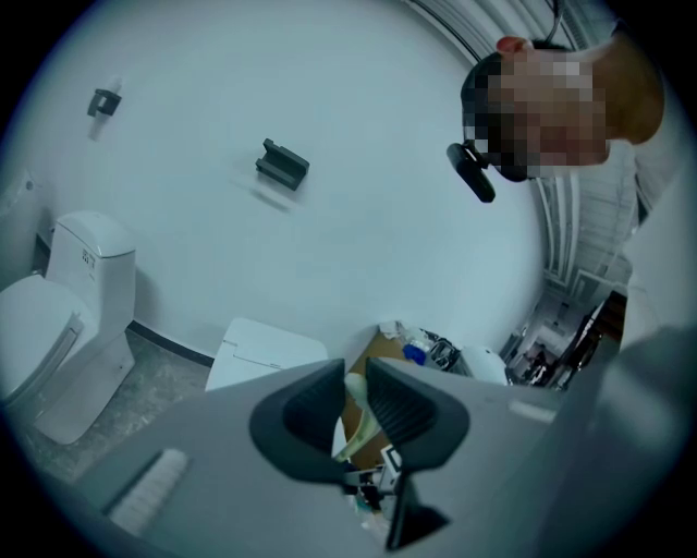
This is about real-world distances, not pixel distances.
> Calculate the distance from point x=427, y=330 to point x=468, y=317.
49.0 centimetres
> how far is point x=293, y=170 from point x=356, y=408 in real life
120.3 centimetres
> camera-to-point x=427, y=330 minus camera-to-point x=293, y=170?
58.5 centimetres
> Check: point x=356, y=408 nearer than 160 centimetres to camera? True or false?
True
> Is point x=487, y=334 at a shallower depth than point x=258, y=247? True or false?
False
